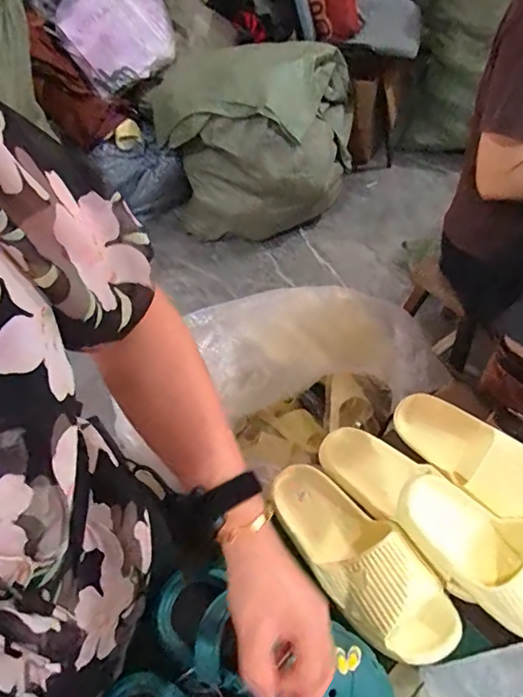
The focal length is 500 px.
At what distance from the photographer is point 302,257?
184.9cm

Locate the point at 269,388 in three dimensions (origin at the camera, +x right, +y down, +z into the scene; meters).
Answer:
(0.021, 0.097, 1.212)

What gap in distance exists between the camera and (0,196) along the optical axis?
9.81 inches

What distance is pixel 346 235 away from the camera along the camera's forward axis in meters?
1.911

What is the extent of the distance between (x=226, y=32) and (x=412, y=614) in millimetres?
1862

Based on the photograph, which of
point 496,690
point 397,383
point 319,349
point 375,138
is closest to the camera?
point 496,690

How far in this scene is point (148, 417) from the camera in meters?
0.388

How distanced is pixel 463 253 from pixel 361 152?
131.3cm

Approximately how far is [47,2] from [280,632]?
252.9cm

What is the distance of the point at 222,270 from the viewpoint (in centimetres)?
186.1

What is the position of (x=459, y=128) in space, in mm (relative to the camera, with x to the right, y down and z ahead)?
(803, -895, 2025)

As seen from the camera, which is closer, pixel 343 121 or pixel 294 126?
pixel 294 126

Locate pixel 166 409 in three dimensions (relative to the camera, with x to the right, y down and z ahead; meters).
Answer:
(-0.073, 0.046, 0.381)

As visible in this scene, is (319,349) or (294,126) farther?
(294,126)

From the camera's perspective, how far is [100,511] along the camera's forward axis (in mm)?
451

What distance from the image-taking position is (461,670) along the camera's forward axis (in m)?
0.529

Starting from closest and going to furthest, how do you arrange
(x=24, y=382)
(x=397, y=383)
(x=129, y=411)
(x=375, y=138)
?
(x=24, y=382) → (x=129, y=411) → (x=397, y=383) → (x=375, y=138)

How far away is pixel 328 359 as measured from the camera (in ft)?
3.753

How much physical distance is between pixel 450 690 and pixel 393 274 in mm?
1414

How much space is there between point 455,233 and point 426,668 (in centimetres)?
78.8

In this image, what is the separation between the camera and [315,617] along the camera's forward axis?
36.8 centimetres

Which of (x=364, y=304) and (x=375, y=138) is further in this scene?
(x=375, y=138)

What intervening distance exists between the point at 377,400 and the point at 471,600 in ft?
1.848
